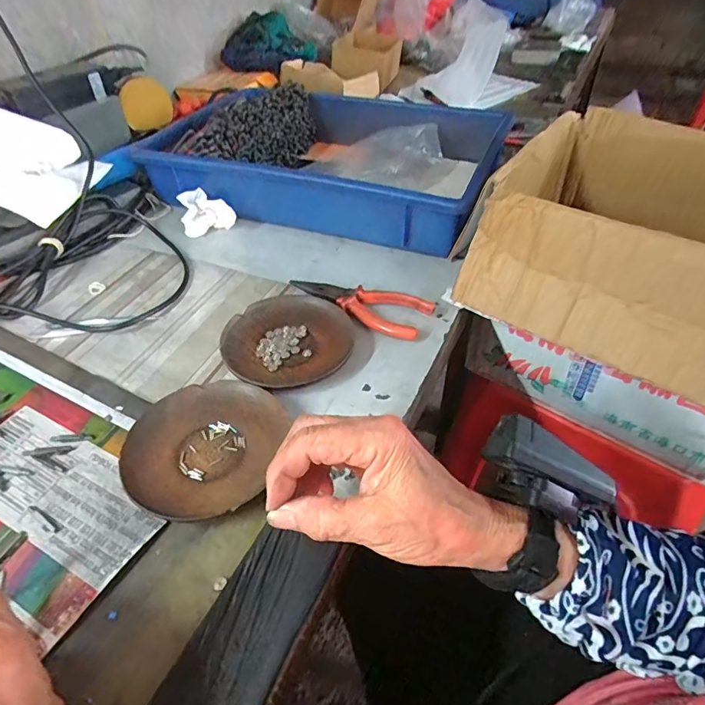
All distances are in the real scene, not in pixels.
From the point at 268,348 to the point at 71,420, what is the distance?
164mm

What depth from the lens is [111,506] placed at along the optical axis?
1.037 feet

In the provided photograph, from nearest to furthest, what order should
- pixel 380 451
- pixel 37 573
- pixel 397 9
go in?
pixel 380 451 < pixel 37 573 < pixel 397 9

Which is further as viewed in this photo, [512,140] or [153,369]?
[512,140]

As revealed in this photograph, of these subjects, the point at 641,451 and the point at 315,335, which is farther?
the point at 641,451

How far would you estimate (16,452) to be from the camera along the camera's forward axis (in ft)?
1.15

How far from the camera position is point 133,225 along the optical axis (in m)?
0.58

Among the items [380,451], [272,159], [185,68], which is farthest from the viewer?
[185,68]

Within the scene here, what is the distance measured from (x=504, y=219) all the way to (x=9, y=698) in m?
0.43

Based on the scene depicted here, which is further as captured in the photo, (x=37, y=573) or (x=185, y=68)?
(x=185, y=68)

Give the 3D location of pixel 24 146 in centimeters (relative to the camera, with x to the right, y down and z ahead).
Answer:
(-36.6, -23.0, 53.0)

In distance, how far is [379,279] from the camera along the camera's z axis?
1.676 ft

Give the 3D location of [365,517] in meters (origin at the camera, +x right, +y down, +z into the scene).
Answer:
(0.006, 0.081, 0.232)

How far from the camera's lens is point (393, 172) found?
614 mm

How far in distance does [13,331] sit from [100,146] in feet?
1.08

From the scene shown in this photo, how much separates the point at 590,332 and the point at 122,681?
1.302 feet

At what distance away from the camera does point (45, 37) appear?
625mm

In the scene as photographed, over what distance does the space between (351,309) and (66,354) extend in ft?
0.86

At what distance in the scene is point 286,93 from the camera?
0.67 meters

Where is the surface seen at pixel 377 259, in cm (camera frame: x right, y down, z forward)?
(2.8, -10.3, 52.5)

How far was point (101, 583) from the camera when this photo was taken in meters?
0.28

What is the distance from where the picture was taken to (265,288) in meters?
0.49

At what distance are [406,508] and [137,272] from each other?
42.5 centimetres
